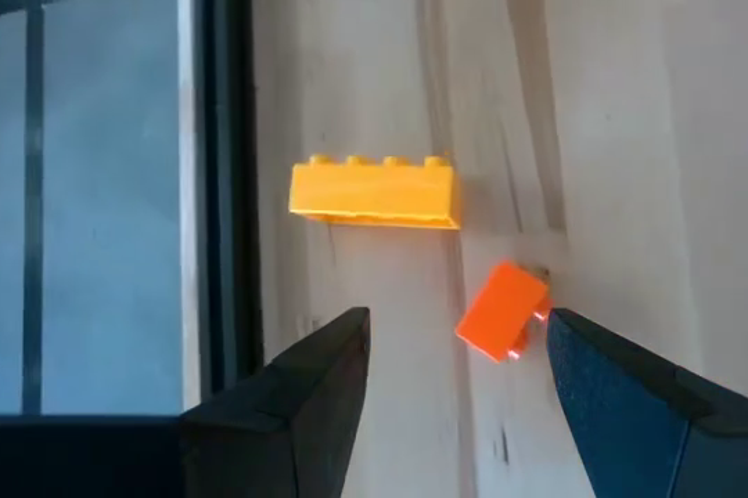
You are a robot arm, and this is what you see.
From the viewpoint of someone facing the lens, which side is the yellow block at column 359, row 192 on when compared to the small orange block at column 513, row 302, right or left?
right
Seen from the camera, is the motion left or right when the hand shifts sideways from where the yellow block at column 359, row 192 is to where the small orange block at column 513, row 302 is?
right
